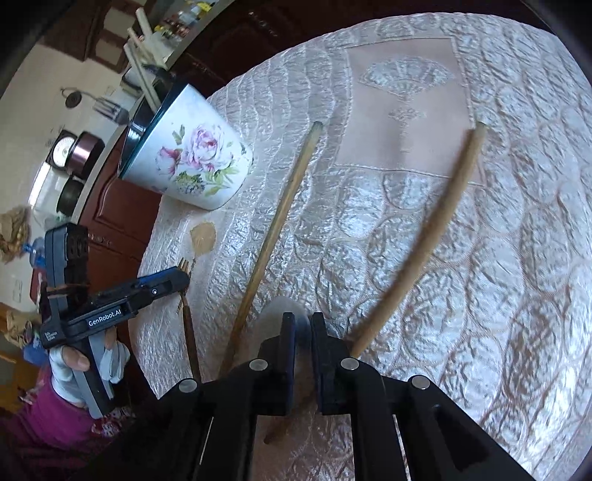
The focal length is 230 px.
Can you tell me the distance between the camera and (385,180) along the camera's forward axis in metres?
0.120

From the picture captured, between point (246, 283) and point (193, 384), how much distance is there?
0.099 metres

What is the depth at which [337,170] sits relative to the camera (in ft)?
0.471

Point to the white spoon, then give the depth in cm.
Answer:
[274, 315], 13.9 cm

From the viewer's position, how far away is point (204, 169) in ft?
0.607

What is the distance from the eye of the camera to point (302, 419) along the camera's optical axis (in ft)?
0.343

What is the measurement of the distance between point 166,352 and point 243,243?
0.501 feet

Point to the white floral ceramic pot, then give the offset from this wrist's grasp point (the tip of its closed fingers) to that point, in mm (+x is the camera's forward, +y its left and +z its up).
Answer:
(192, 163), offset (43, 94, 124)

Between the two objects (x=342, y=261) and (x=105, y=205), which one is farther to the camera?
(x=105, y=205)

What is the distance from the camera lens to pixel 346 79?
147 mm

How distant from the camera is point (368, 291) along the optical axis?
0.358 ft

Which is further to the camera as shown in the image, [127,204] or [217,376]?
[127,204]

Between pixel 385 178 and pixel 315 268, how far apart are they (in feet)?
0.222

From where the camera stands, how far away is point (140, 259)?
1009mm

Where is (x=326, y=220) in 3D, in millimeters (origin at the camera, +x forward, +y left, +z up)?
(137, -17, 26)

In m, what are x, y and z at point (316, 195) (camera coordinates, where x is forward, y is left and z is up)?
(0.148, -0.012, 0.045)

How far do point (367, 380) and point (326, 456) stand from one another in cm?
6.5

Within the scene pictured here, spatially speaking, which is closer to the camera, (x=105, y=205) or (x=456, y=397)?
(x=456, y=397)

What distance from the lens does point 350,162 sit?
0.456ft
